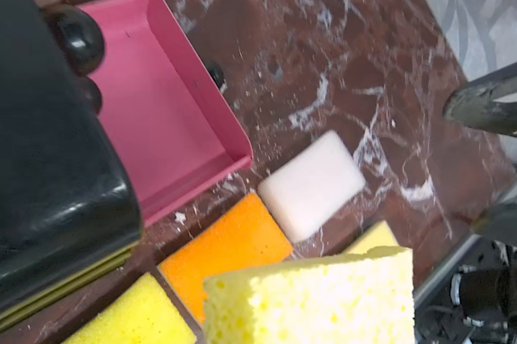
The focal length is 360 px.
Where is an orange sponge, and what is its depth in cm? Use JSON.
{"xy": [243, 242], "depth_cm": 34.5}
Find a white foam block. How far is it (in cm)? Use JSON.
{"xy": [304, 192], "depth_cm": 37.7}
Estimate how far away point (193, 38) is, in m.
0.383
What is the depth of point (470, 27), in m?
0.615
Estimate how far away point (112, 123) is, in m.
0.320
